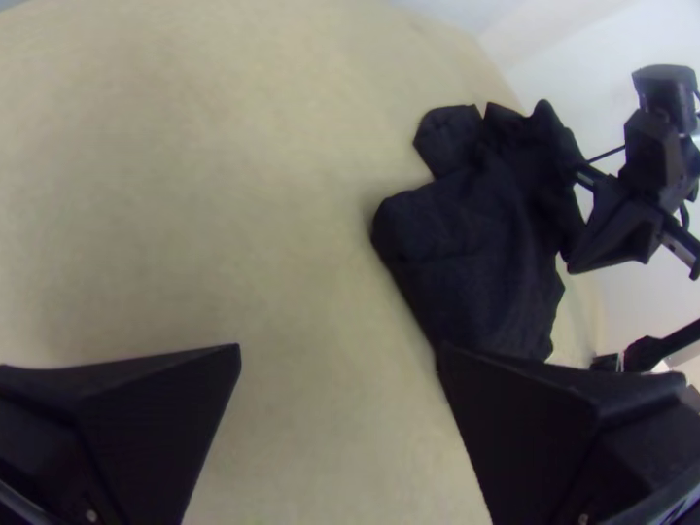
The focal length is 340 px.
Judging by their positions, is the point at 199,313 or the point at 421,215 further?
the point at 421,215

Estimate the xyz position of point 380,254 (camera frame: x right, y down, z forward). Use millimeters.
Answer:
(19, -5, 205)

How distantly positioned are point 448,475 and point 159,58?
12.87 inches

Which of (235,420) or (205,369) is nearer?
(205,369)

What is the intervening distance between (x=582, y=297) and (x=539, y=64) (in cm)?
144.3

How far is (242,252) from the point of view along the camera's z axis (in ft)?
0.498

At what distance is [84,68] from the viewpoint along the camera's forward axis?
115 millimetres

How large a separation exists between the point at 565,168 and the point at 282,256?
27.3 centimetres

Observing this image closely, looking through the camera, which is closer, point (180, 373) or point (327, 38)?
point (180, 373)

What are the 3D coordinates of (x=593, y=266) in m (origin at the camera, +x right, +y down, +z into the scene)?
(0.185, 0.002, 0.206)

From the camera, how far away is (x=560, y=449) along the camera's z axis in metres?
0.046

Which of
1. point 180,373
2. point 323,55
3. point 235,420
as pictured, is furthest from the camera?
point 323,55

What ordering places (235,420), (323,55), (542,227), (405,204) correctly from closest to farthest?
(235,420)
(405,204)
(323,55)
(542,227)

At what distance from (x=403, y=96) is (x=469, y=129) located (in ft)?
0.290

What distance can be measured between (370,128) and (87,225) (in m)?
0.198

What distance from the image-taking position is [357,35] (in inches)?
10.73

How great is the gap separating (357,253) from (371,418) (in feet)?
0.310

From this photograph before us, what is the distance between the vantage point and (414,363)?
0.200 m

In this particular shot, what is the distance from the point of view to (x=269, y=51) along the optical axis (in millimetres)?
198

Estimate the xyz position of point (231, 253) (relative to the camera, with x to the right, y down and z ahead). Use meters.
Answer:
(-0.054, -0.004, 0.148)

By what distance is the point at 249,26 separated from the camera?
0.193m

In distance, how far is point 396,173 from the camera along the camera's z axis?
9.36 inches

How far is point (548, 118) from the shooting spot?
27.3 cm
